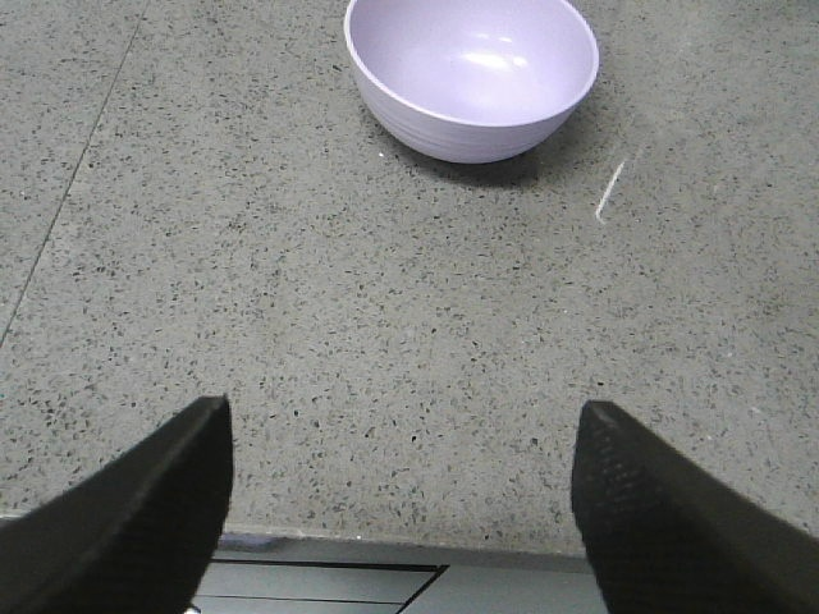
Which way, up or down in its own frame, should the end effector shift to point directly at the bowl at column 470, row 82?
Up.
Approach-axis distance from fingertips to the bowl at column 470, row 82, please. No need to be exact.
30 cm.
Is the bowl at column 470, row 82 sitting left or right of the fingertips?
Right.
